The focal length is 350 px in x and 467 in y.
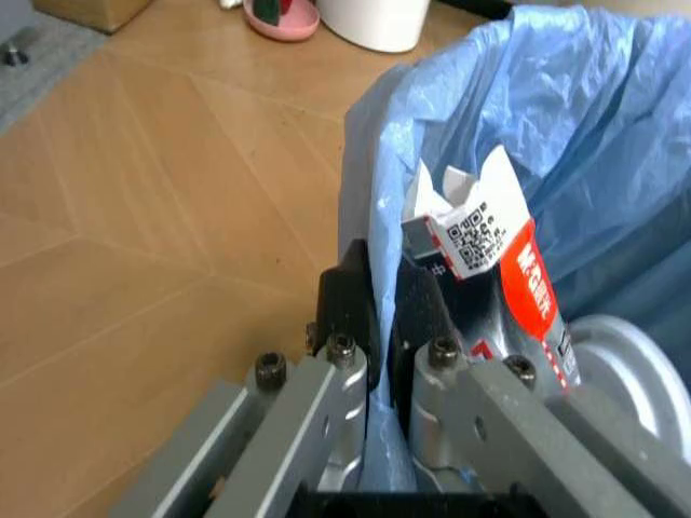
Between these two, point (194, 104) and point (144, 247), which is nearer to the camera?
point (144, 247)

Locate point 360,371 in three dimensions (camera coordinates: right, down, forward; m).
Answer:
(0.004, 0.021, 0.090)

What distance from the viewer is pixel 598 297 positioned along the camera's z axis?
23.0 cm

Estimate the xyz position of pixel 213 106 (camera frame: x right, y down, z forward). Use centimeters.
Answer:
(-27.3, -24.2, 71.8)

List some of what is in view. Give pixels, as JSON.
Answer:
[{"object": "red-white carton", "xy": [481, 244]}]

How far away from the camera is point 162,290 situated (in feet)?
1.584

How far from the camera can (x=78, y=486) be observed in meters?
0.354

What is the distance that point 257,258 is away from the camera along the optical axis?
545 millimetres

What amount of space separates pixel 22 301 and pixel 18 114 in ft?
1.041

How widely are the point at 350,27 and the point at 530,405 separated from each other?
3.415 feet

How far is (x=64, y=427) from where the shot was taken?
0.378 m

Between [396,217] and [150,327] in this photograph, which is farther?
[150,327]

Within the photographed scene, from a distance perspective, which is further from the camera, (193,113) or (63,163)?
(193,113)

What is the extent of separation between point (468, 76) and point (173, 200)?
0.545 meters

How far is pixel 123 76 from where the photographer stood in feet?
2.328

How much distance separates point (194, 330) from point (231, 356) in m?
0.058

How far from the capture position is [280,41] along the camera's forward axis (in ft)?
3.019

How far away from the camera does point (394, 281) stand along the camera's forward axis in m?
0.108
